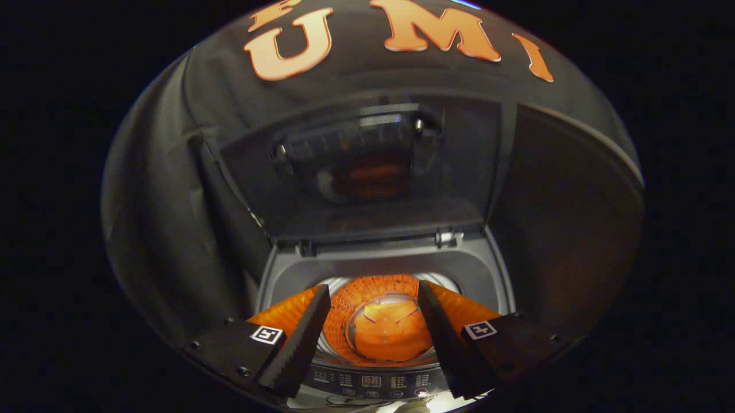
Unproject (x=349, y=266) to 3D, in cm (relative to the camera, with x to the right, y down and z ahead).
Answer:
(-4.0, 10.8, 32.6)

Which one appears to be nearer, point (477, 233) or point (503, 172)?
point (503, 172)

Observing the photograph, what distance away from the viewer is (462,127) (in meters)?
0.185

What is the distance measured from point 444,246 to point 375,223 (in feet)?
0.400

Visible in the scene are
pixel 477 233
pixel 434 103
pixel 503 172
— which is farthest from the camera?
pixel 477 233

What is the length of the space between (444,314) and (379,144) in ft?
0.677

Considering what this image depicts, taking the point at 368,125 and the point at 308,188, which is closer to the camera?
the point at 368,125

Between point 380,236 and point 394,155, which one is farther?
point 380,236

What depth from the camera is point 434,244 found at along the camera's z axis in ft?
0.958

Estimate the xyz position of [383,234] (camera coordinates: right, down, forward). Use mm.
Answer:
(20, 40, 313)

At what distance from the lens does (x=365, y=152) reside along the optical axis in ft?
0.725

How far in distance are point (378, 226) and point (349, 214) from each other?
53 mm

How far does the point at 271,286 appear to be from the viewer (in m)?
0.300

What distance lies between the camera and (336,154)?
223 mm

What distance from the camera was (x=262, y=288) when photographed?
0.297m

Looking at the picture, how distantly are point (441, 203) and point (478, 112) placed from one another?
0.160 m

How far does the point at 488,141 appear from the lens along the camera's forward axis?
0.620 ft

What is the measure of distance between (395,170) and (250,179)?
0.756 feet

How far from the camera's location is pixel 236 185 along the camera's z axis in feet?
0.882

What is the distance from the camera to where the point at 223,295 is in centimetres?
45.5

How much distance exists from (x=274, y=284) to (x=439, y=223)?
32.7 centimetres

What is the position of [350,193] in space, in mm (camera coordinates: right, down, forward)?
(-31, -34, 270)

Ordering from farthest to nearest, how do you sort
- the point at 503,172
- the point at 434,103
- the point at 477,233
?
1. the point at 477,233
2. the point at 503,172
3. the point at 434,103
